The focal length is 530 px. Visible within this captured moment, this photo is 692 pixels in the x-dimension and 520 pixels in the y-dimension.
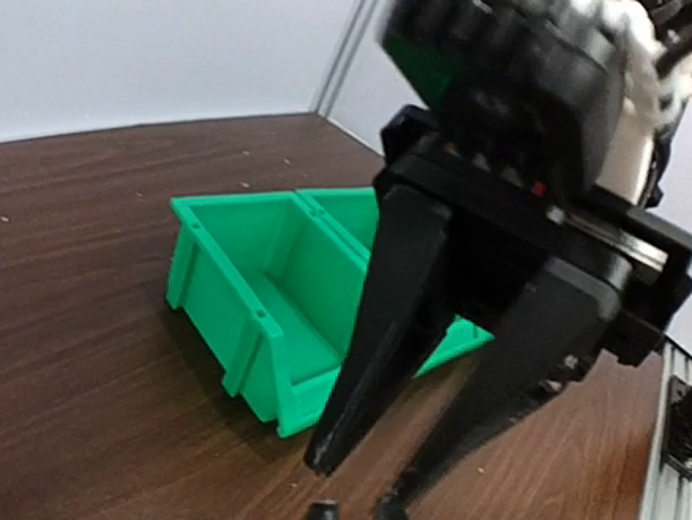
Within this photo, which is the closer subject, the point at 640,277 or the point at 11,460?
the point at 640,277

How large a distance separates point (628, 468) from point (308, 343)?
0.344m

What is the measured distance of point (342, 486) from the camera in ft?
1.085

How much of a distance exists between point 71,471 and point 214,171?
1.341 ft

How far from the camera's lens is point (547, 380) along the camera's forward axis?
0.396 feet

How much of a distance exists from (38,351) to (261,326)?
15.6 centimetres

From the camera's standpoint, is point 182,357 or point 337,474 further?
point 182,357

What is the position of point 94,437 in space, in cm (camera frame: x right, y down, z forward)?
(-15.1, 10.7, 28.3)

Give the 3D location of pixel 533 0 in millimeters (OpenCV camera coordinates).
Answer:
(24, -33, 60)

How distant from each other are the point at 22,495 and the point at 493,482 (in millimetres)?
330

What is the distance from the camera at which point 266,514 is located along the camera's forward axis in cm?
29.2

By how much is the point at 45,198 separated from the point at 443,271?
42.2 centimetres

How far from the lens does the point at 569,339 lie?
0.118 metres

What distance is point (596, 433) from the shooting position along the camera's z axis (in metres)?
0.485

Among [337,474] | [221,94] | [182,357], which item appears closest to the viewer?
[337,474]

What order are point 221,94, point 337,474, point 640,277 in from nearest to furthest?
point 640,277 < point 337,474 < point 221,94

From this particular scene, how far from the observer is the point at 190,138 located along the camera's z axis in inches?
25.40

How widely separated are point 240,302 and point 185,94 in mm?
469

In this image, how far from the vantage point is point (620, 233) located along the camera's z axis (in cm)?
12.7

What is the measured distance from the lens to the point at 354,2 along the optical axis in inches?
33.42

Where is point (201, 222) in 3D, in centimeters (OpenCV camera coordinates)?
(-10.9, -2.8, 39.1)

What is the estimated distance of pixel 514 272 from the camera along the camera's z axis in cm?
14.3

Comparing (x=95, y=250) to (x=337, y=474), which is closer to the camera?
(x=337, y=474)
